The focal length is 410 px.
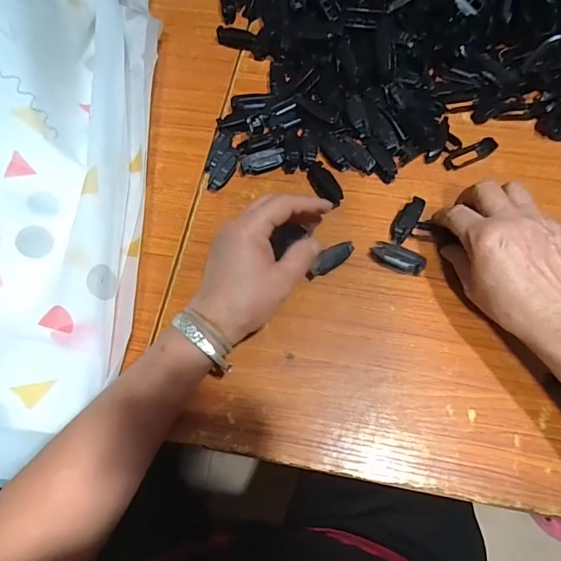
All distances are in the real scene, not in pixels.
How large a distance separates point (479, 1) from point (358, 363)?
0.425 meters

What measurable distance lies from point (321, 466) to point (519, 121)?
41.1 cm

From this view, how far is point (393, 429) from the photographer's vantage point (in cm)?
33.7

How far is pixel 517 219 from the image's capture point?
1.008 ft

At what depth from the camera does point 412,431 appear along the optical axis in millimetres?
336

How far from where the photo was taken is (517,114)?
0.453m

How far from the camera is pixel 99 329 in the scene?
1.158 feet

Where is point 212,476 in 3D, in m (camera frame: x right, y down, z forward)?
(-0.142, 0.410, 0.858)

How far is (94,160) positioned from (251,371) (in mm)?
251

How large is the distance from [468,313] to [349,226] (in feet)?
0.446

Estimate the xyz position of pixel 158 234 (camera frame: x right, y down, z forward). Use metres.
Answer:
(-0.122, -0.046, 0.406)

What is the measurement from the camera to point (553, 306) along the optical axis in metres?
0.286

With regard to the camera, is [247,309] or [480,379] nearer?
[247,309]

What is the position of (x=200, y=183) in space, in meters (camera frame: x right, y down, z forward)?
(-0.084, -0.102, 0.427)

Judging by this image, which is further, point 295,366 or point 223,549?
point 223,549

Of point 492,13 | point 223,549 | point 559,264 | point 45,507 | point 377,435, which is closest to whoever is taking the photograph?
point 45,507

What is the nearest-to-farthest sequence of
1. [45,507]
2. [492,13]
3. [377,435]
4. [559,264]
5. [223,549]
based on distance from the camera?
[45,507]
[559,264]
[377,435]
[223,549]
[492,13]

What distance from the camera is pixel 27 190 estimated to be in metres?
0.387

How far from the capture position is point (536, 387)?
0.343 metres

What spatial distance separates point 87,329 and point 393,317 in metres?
0.266

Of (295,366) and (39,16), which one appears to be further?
(39,16)

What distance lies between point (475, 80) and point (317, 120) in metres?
0.188

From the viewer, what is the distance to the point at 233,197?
42.1 cm
